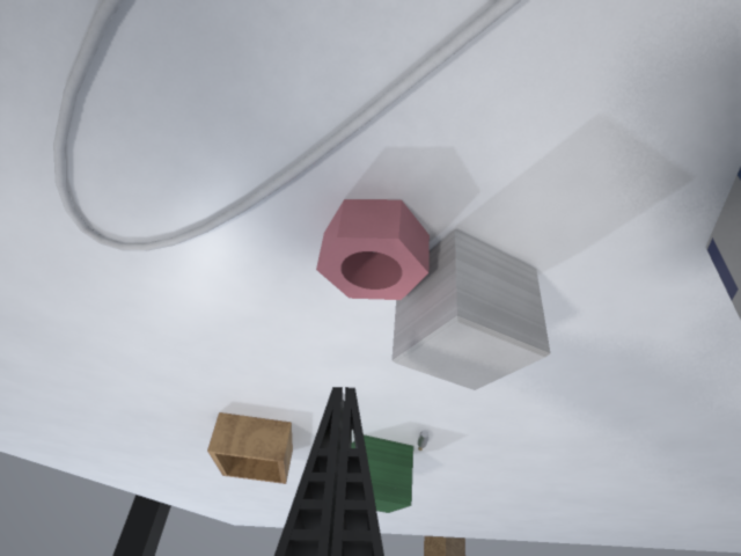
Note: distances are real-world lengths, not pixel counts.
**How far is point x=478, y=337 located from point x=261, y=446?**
28 centimetres.

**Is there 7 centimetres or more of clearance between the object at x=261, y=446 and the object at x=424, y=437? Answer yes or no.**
Yes.

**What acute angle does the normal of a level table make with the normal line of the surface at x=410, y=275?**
0°.

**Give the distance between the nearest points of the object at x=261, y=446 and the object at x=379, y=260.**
24 centimetres.

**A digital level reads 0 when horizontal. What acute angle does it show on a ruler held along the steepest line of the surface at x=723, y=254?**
90°.

